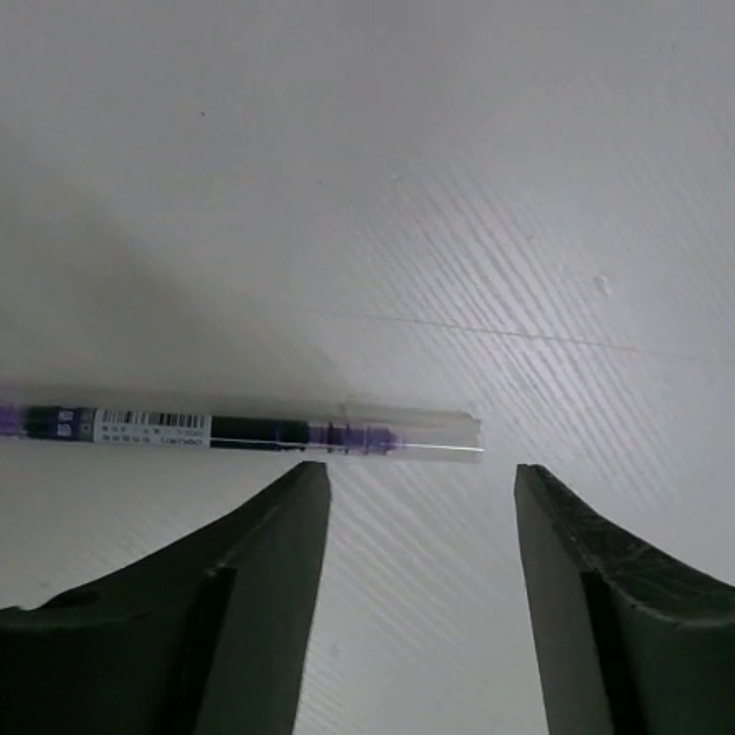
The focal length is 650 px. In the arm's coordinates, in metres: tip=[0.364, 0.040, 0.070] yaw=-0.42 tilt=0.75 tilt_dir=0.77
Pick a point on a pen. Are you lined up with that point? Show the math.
Pen: pixel (438, 436)
Where the gripper would land, going straight down: (367, 422)
Error right in the image ≈ 0.024 m
Error up in the image ≈ -0.007 m
Image right, in the arm's axes = (cos(yaw), sin(yaw)) = (cos(-0.42), sin(-0.42)) = (0.913, -0.408)
Image up, in the arm's axes = (-sin(yaw), cos(yaw)) = (0.408, 0.913)
Move = error right * image right + error up * image up = 0.024 * (0.913, -0.408) + (-0.007) * (0.408, 0.913) = (0.019, -0.016) m
New position = tip + move = (0.364, 0.040) + (0.019, -0.016) = (0.383, 0.024) m
Length of the move = sqrt(0.019^2 + (-0.016)^2) = 0.025 m
Lined up (within 0.02 m)? 0.025 >= 0.02, so no
